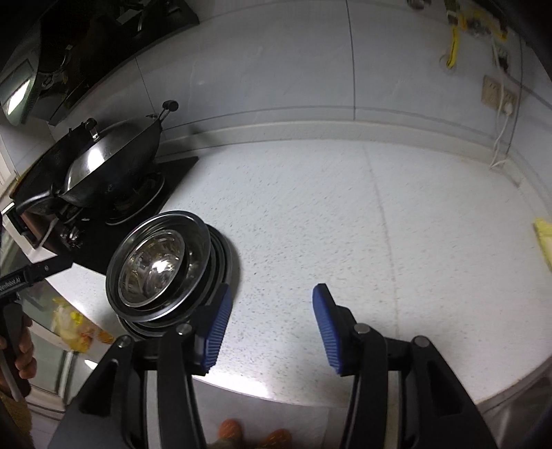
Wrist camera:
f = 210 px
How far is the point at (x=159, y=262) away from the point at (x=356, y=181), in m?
roughly 0.372m

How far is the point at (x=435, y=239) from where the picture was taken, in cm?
roughly 26.0cm

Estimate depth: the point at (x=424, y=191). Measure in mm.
roughly 332mm

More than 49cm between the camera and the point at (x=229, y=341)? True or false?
false

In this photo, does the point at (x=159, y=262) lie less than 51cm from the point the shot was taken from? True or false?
true

